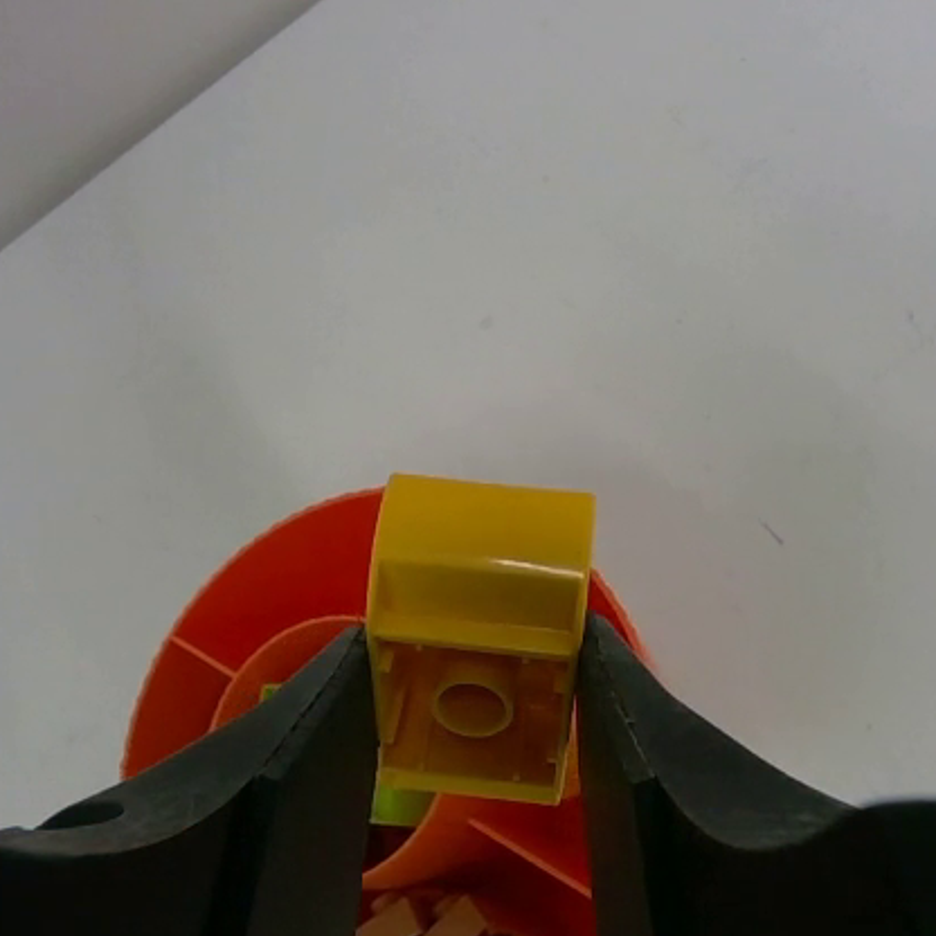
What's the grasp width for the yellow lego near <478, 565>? That'd be about 0.030 meters.
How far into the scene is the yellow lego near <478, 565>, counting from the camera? That's 0.123 meters.
